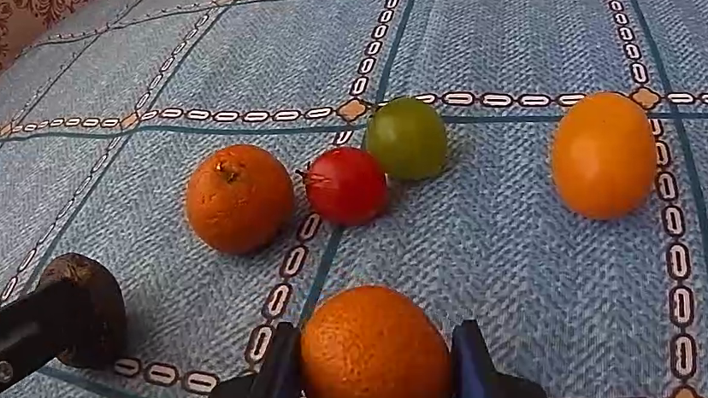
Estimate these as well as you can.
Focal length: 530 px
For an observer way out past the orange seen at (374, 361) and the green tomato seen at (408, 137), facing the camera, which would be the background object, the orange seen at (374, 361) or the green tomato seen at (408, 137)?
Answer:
the orange
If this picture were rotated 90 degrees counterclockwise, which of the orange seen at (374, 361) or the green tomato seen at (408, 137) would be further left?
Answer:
the green tomato
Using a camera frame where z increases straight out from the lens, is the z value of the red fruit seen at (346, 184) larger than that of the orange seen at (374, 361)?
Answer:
yes
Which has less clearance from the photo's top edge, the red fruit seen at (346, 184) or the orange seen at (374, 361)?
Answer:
the red fruit
